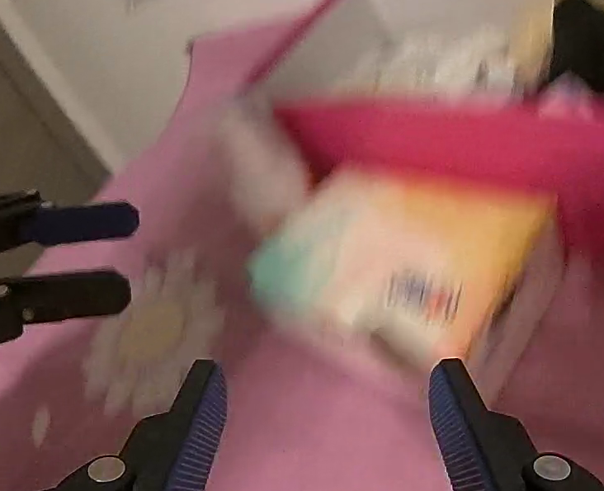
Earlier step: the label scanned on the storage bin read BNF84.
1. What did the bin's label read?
The bin's label read BNF84.
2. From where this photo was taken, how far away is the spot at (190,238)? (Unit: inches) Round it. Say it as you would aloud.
Sixteen inches.
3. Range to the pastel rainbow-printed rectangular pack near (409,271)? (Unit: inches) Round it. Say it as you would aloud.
Eight inches.
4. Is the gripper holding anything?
It doesn't appear to be; its jaws look open with nothing clearly gripped between them.
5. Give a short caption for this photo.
Pastel pack by a pink box
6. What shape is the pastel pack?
It is roughly rectangular, like a flattened box.
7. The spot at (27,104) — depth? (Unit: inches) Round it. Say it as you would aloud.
Fifty-two inches.
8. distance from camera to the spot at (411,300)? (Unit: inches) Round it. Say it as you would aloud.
Eight inches.
